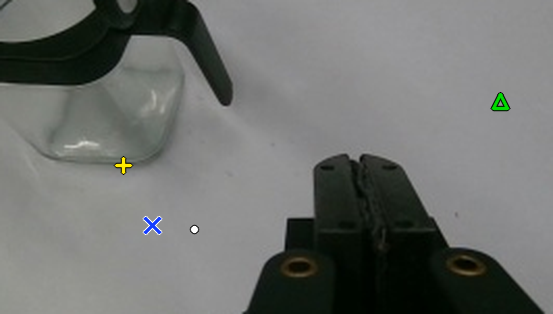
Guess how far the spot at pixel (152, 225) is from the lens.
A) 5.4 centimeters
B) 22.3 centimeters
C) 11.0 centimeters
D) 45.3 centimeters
B
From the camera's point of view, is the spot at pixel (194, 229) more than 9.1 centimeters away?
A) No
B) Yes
B
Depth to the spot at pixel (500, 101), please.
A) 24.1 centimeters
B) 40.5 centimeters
A
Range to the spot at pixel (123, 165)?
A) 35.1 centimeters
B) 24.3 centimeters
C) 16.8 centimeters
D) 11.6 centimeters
B
